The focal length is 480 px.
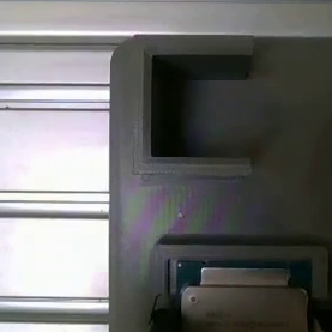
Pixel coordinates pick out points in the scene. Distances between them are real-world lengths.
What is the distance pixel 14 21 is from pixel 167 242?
9.8cm

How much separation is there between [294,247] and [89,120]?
0.09m

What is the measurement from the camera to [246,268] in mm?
157

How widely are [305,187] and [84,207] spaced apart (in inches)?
3.17

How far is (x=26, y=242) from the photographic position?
0.589 feet

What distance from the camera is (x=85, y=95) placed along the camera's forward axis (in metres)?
0.18

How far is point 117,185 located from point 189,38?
61 mm

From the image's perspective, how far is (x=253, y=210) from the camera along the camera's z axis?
165 millimetres

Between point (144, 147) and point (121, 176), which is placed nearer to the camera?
point (144, 147)

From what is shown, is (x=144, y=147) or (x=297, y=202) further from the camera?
(x=297, y=202)

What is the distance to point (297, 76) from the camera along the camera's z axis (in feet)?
0.54

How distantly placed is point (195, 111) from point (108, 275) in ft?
0.22

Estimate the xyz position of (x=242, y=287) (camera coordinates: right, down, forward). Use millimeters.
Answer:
(26, 40, 155)

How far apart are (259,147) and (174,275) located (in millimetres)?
53

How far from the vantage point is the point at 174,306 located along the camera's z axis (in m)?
0.16

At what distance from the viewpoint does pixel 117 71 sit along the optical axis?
0.17m

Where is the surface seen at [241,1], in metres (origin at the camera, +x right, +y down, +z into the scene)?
(0.028, -0.060, 0.172)

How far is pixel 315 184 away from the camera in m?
0.16

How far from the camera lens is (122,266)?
169 mm

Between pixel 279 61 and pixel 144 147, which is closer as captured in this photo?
pixel 144 147

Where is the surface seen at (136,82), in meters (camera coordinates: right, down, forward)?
(-0.008, -0.023, 0.131)
